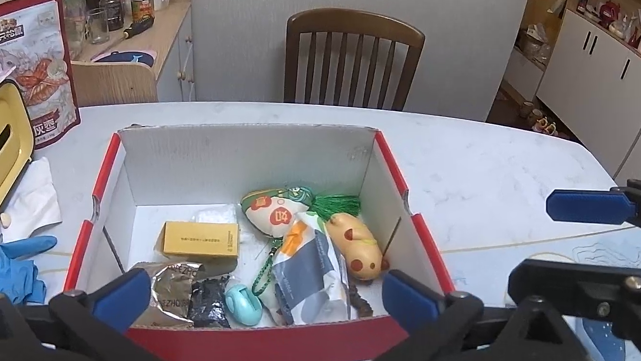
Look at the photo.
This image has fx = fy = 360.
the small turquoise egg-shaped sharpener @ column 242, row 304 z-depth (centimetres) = 30.1
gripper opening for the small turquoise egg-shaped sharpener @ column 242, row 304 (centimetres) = 2.7
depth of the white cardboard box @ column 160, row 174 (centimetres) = 38.6
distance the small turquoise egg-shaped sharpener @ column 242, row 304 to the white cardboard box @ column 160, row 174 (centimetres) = 17.4
